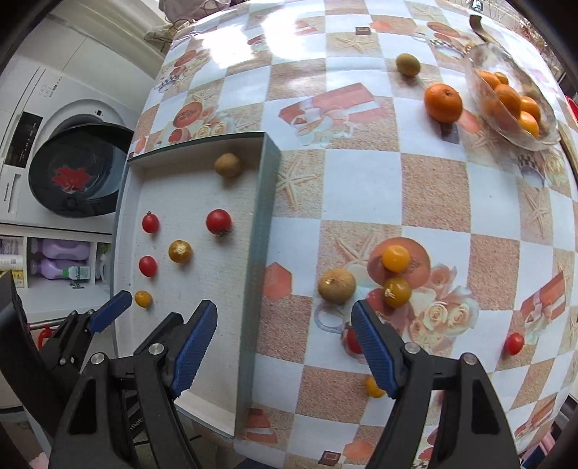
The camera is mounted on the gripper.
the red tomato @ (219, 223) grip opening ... 2 cm.
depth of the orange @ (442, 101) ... 12 cm.
